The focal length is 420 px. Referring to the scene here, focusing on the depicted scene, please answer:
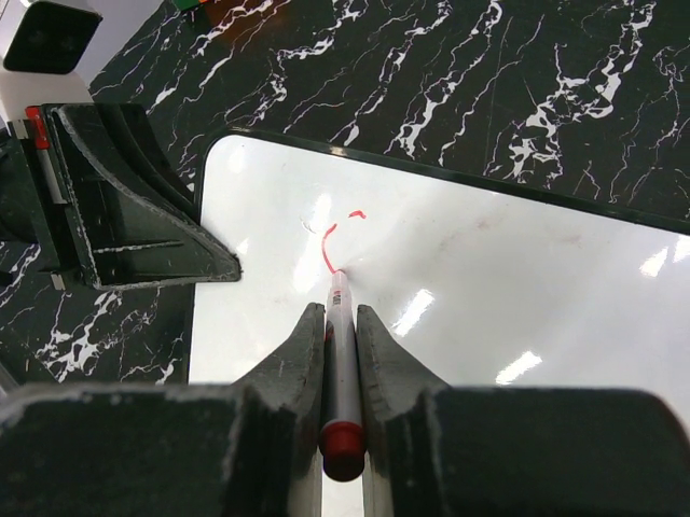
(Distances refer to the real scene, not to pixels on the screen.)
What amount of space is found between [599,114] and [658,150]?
56 mm

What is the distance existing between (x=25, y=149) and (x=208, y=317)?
0.127 metres

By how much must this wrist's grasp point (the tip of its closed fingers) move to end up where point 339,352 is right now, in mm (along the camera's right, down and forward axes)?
(-1, 4, -38)

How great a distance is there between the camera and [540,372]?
188 millimetres

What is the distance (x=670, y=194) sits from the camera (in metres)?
0.340

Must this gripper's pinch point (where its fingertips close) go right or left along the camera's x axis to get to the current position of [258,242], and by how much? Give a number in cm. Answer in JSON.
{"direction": "left", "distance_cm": 4.7}

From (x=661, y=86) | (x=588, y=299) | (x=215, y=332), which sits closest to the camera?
(x=588, y=299)

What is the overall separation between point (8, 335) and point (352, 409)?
502 mm

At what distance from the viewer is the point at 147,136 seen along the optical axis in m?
0.255

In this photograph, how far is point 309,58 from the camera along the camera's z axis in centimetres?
46.4

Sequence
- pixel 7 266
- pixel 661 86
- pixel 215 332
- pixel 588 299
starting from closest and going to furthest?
pixel 588 299
pixel 215 332
pixel 661 86
pixel 7 266

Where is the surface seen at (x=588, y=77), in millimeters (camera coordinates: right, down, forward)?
(221, -173, 387)

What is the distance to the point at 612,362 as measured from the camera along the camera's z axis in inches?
7.02

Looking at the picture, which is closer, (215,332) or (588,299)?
(588,299)

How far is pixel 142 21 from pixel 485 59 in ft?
1.441

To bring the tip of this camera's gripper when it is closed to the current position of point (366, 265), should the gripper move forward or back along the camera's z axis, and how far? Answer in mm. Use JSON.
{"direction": "forward", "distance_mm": 57}

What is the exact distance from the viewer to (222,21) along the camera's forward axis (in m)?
0.512

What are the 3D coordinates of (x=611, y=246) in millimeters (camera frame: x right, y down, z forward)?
(107, -7, 170)

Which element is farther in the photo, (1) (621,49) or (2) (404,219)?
(1) (621,49)

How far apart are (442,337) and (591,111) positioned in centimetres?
30.1

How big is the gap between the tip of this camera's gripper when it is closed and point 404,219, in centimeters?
6.6

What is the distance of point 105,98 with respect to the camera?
51.3 centimetres

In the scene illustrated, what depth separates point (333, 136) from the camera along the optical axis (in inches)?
16.76

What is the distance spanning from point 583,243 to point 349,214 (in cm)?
10.3

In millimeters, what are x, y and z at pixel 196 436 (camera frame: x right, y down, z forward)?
(-12, 13, 32)

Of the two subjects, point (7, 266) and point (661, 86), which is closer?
point (661, 86)

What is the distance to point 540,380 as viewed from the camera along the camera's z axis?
7.42 inches
